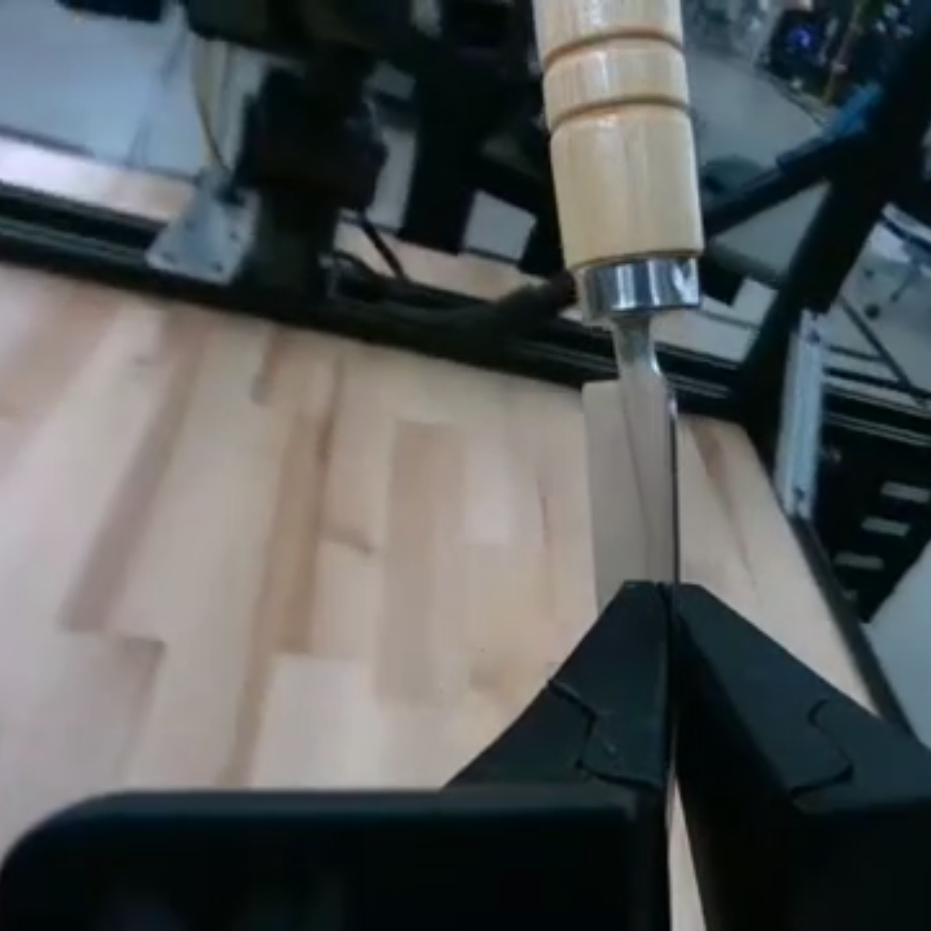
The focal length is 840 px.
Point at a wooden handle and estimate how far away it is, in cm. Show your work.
Pixel: (609, 40)
Edge pixels: (551, 135), (689, 119)
Apparent size = √((689 − 551)² + (135 − 119)²) = 139 px
True size ≈ 1.8 cm
Distance from the camera = focal length × true size ÷ apparent size = 840 × 1.8 ÷ 139 = 10.9 cm
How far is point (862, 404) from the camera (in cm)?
73.0
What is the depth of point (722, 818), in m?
0.076
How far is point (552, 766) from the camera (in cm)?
6.1
